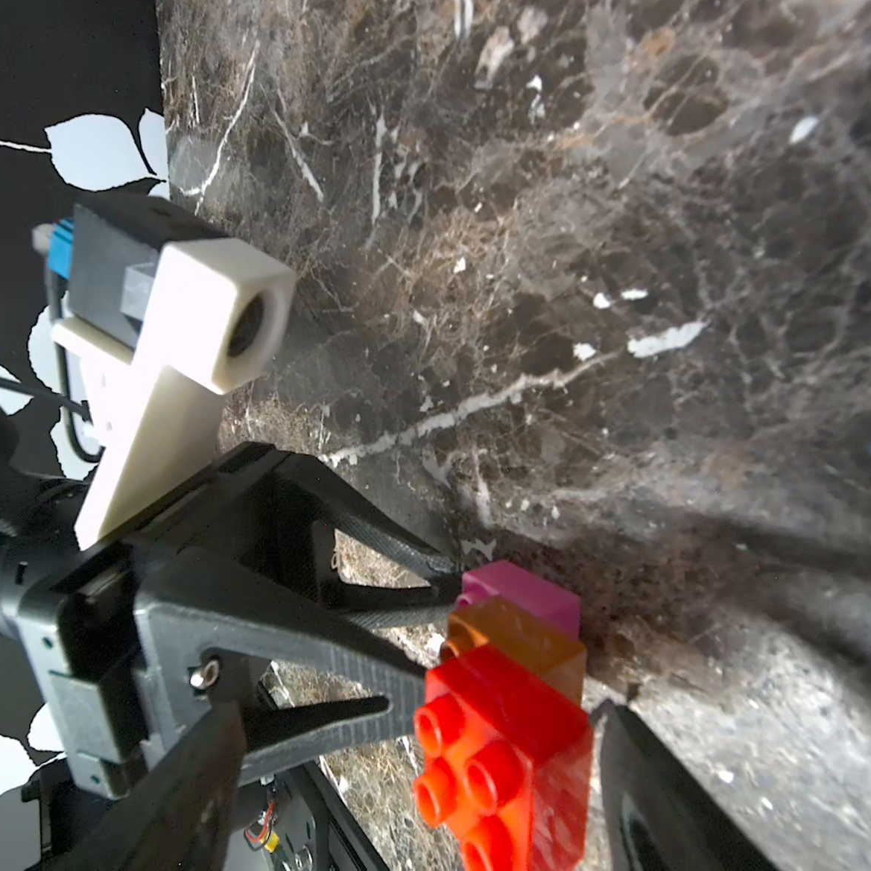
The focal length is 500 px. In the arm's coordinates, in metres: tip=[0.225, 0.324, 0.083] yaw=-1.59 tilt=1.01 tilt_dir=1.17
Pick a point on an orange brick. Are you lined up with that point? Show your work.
Orange brick: at (493, 621)
Spot straight below the gripper: (511, 678)
Error right in the picture ~ -0.017 m
Error up in the picture ~ 0.002 m
Picture right, in the arm's axes = (cos(yaw), sin(yaw)) = (cos(-1.59), sin(-1.59)) = (-0.019, -1.000)
Picture up, in the arm's axes = (-sin(yaw), cos(yaw)) = (1.000, -0.019)
Move = error right * picture right + error up * picture up = -0.017 * (-0.019, -1.000) + 0.002 * (1.000, -0.019) = (0.002, 0.017) m
New position = tip + move = (0.225, 0.324) + (0.002, 0.017) = (0.227, 0.341) m
Length of the move = sqrt(0.002**2 + 0.017**2) = 0.017 m
Lined up (within 0.02 m)? 0.017 < 0.02, so yes
